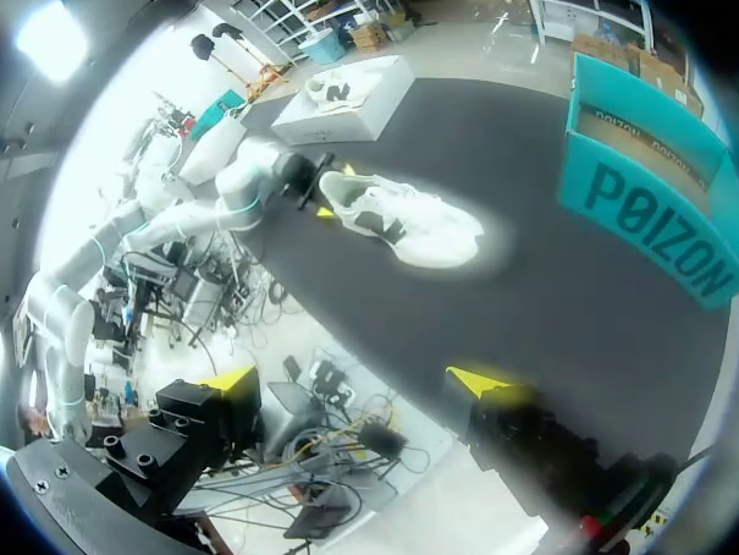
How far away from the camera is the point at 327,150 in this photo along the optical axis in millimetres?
645

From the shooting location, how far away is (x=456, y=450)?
0.836 metres

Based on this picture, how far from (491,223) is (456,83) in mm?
444

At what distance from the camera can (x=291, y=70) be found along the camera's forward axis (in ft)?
11.836

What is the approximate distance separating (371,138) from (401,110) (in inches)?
4.81

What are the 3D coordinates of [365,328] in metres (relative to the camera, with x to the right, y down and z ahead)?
(-0.006, 0.085, 0.430)

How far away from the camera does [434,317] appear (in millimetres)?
382

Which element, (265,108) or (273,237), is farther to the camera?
(265,108)

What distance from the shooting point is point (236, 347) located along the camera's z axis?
1.736 m

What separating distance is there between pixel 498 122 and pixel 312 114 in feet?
2.079

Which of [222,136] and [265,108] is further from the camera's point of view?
[265,108]

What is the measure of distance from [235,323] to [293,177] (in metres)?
1.672

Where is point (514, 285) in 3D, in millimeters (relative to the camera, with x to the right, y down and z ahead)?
(214, 11, 336)

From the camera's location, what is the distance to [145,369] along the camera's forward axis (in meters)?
2.858

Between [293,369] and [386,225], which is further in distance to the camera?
[293,369]

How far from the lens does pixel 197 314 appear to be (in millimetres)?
1764

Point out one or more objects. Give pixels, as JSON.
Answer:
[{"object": "teal box", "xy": [656, 214]}]

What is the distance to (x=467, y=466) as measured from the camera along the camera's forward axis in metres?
0.796
